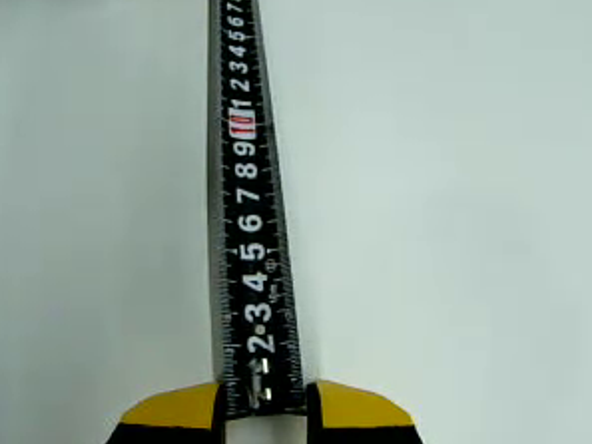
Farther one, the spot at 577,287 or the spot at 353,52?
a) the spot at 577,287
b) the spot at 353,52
b
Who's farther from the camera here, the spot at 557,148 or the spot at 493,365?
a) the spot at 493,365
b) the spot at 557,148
b
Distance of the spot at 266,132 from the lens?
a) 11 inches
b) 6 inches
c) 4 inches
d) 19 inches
b
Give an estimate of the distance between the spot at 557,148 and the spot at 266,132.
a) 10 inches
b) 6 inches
b
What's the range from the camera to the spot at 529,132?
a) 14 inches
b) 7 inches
b
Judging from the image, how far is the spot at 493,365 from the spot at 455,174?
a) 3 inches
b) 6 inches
a
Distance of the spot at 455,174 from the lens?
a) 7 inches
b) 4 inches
a
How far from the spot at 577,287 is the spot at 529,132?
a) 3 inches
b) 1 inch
a
